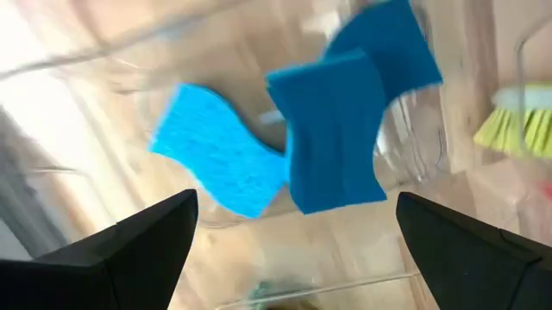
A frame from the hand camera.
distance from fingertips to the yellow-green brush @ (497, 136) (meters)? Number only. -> 0.175
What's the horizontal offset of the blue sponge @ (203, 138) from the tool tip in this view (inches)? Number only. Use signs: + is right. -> -2.5
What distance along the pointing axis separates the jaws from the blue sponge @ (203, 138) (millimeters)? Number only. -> 98
